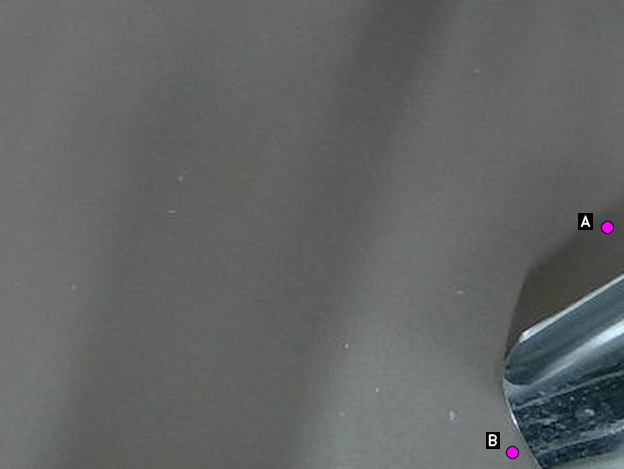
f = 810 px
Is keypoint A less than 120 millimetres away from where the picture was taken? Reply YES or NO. NO
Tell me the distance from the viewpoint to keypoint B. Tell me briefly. Seen from the camera, keypoint B lies at a depth of 284 millimetres.
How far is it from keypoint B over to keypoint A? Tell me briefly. Keypoint B and keypoint A are 85 millimetres apart.
